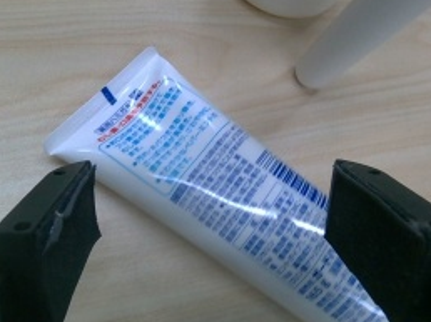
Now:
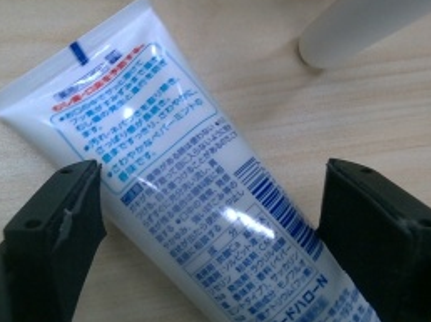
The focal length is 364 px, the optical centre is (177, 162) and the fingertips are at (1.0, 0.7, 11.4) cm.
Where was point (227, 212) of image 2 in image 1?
[258, 192]
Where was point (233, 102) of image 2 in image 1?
[248, 118]
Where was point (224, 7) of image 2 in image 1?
[234, 46]
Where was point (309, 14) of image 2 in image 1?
[301, 49]
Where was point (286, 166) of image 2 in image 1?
[297, 166]
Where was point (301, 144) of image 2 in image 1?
[307, 149]
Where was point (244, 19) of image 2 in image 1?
[250, 54]
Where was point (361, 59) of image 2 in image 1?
[346, 81]
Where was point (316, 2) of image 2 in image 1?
[305, 40]
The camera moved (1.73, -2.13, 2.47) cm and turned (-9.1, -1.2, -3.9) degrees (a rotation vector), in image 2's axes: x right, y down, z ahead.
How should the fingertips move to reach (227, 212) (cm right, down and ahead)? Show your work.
Match in image 1: (258, 192)
Lens distortion: small
Without the rotation = (258, 192) rotated by (9.1, 1.2, 3.9) degrees = (266, 140)
Disparity in y = 140 - 212 = -72 px
Pixels from centre = 140 - 162 = -22 px
Depth = (focal length · move down - pixels from centre · move ahead) / disparity = (364 · (-2.13) - (-22) · 2.47) / (-72) = (-775.32 - (-54.34)) / (-72) = -720.98 / (-72) = 10.0 cm
Right of the camera = (x - centre x) · depth / focal length = (227 - 177) · 10.0 / 364 = 1.4 cm
Down from the camera = (y - centre y) · depth / focal length = (212 - 162) · 10.0 / 364 = 1.4 cm
Offset = (right, down, depth) - fingertips = (1.4, 1.4, 10.0) - (1.0, 0.7, 11.4) = (0.4, 0.7, -1.4) cm
If I closed now, would that point be between the fingertips? yes
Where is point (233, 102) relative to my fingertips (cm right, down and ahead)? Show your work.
Match in image 1: (248, 118)
Lens distortion: small
Without the rotation = (248, 118) rotated by (9.1, 1.2, 3.9) degrees = (263, 63)
Disparity in y = 63 - 102 = -39 px
Pixels from centre = 63 - 162 = -99 px
Depth = (focal length · move down - pixels from centre · move ahead) / disparity = (364 · (-2.13) - (-99) · 2.47) / (-39) = (-775.32 - (-244.53)) / (-39) = -530.79 / (-39) = 13.6 cm
Right of the camera = (x - centre x) · depth / focal length = (233 - 177) · 13.6 / 364 = 2.1 cm
Down from the camera = (y - centre y) · depth / focal length = (102 - 162) · 13.6 / 364 = -2.2 cm
Offset = (right, down, depth) - fingertips = (2.1, -2.2, 13.6) - (1.0, 0.7, 11.4) = (1.1, -2.9, 2.2) cm
If I closed now, would that point be between the fingertips? no
